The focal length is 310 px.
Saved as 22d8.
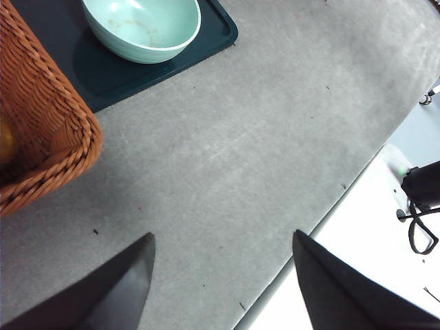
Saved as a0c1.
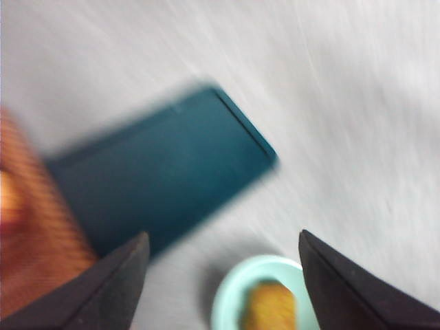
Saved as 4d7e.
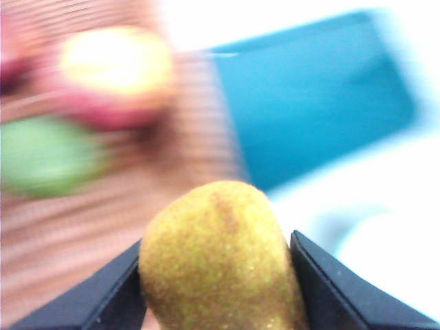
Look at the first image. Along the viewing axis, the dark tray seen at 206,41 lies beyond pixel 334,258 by 310 millimeters.
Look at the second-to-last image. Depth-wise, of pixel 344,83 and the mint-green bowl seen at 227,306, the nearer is the mint-green bowl seen at 227,306.
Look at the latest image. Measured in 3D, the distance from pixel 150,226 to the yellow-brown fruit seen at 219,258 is 29 millimeters.
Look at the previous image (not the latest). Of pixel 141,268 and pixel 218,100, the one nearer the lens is pixel 141,268.
